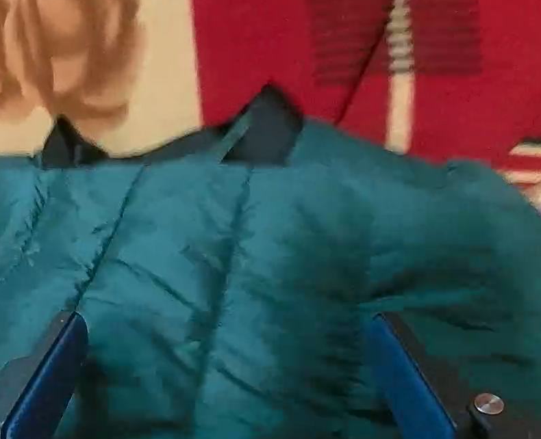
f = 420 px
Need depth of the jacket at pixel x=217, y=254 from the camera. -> I'd say 15.6 centimetres.
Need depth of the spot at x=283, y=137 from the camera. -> I'd say 22.1 centimetres.
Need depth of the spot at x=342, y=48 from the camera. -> I'd say 22.7 centimetres.
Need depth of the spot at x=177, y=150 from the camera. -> I'd say 25.1 centimetres.
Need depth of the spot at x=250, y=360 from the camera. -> I'd say 13.3 centimetres.
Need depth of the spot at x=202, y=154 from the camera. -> I'd say 23.8 centimetres.
